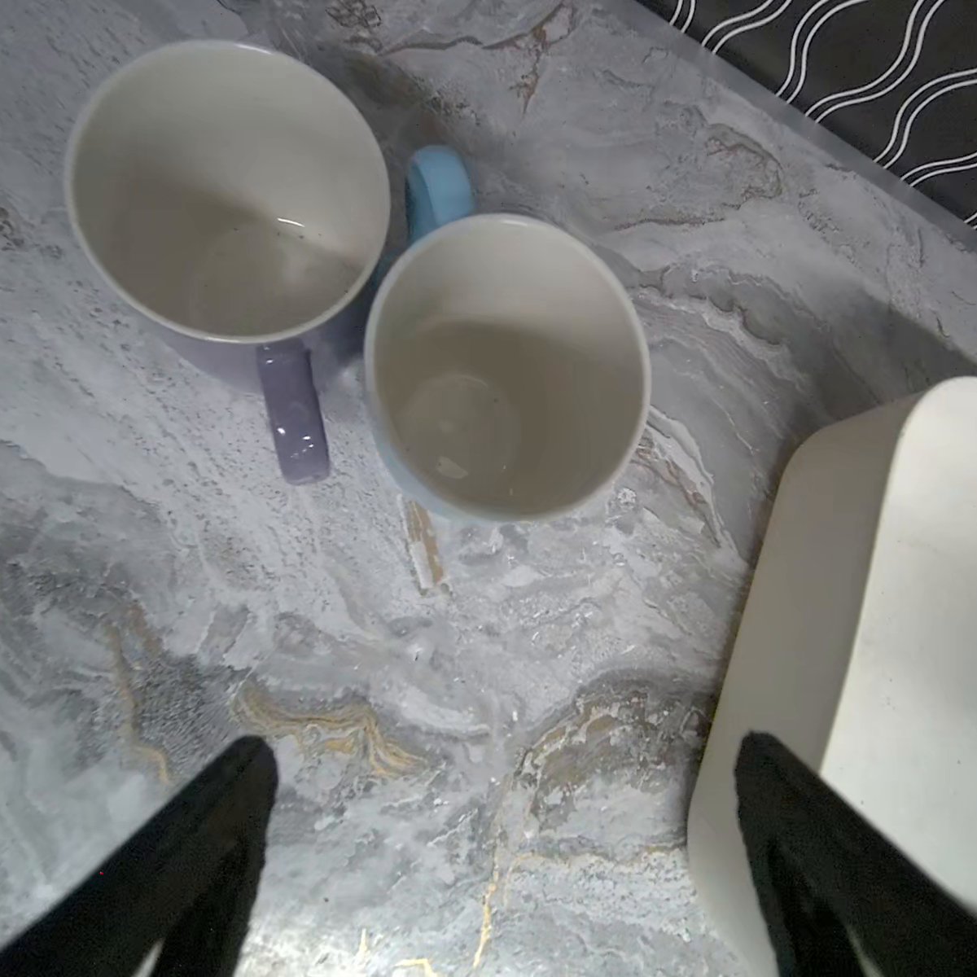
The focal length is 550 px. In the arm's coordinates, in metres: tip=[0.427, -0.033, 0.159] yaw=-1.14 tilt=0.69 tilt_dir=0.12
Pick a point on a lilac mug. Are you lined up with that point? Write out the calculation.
Lilac mug: pixel (225, 194)
Going straight down, the gripper lands at: (415, 652)
Gap right in the image ≈ -0.084 m
Gap up in the image ≈ 0.173 m
Image right, in the arm's axes = (cos(yaw), sin(yaw)) = (cos(-1.14), sin(-1.14)) = (0.418, -0.909)
Image up, in the arm's axes = (-sin(yaw), cos(yaw)) = (0.909, 0.418)
Move = gap right · image right + gap up · image up = -0.084 · (0.418, -0.909) + 0.173 · (0.909, 0.418) = (0.122, 0.149) m
Goal = tip + move = (0.427, -0.033) + (0.122, 0.149) = (0.549, 0.116) m
Distance to move = √(0.122² + 0.149²) = 0.193 m
Lined up (within 0.02 m)? 0.193 ≥ 0.02, so no
